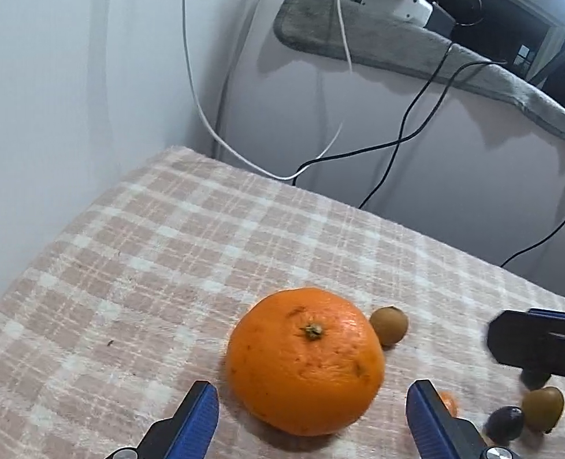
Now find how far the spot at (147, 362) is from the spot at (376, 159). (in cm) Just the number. 39.9
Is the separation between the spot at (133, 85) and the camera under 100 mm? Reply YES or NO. NO.
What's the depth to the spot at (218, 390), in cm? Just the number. 15.6
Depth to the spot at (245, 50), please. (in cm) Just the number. 42.7
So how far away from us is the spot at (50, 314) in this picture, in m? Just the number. 0.164
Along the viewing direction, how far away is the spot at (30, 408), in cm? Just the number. 11.8
